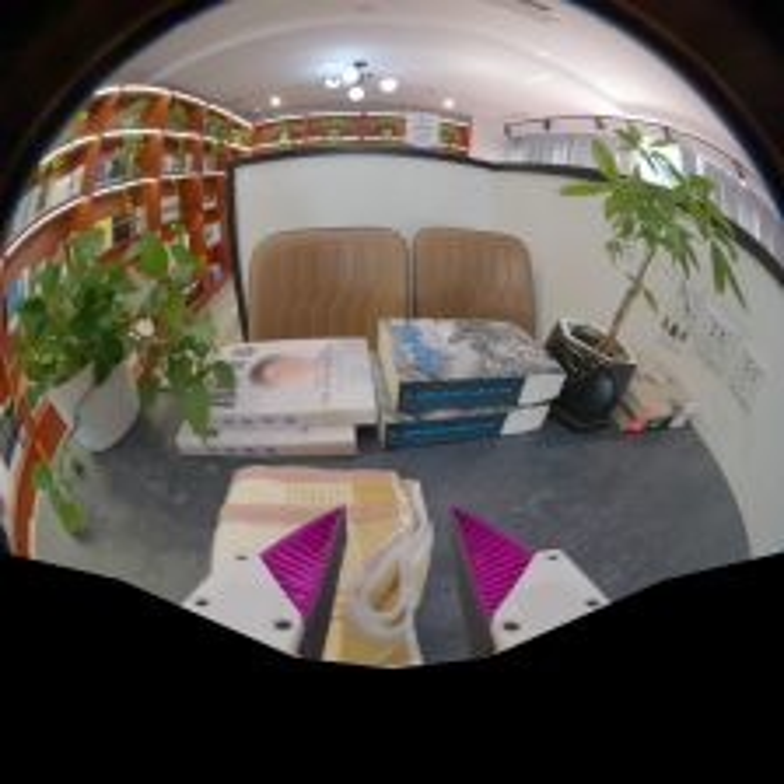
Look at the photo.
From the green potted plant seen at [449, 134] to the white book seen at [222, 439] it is 486.4 cm.
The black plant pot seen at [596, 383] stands 11.0 cm high.
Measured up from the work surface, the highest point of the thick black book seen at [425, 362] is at 8.6 cm.
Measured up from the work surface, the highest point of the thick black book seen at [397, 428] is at 4.4 cm.
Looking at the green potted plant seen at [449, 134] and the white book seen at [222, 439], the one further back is the green potted plant.
